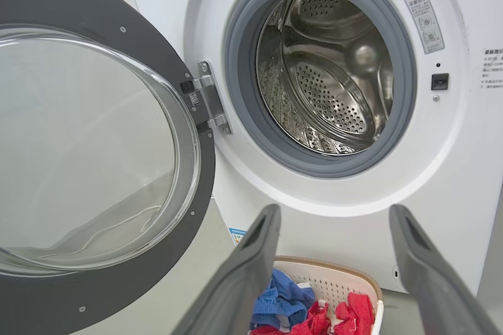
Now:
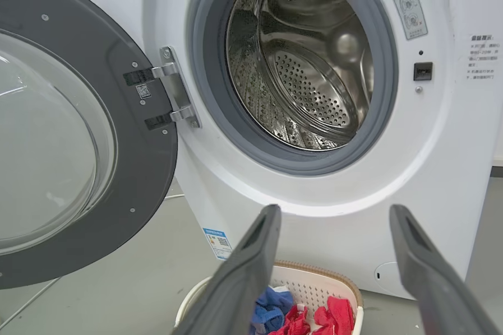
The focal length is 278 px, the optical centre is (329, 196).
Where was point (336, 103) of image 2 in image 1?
[354, 111]
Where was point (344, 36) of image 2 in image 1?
[362, 48]
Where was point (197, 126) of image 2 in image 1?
[229, 132]
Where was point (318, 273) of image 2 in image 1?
[339, 269]
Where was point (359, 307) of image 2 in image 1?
[379, 301]
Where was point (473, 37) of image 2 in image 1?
[486, 51]
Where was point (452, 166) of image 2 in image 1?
[467, 168]
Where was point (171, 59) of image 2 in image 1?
[208, 72]
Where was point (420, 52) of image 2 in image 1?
[438, 64]
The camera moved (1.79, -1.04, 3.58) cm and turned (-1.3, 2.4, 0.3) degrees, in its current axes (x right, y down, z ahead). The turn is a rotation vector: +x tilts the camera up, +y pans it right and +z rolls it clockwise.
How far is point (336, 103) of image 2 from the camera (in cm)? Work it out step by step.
Same point in image 1: (354, 111)
Lens distortion: small
Corrected for the turn = (354, 111) rotated by (1.3, -2.4, -0.3) degrees = (342, 104)
Disparity in x = 342 - 336 = 6 px, too small to triangulate
Depth ≈ 79.7 cm
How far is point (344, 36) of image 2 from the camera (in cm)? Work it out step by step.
Same point in image 1: (362, 48)
Lens distortion: small
Corrected for the turn = (362, 48) rotated by (1.3, -2.4, -0.3) degrees = (350, 40)
Disparity in x = 350 - 344 = 6 px, too small to triangulate
Depth ≈ 70.2 cm
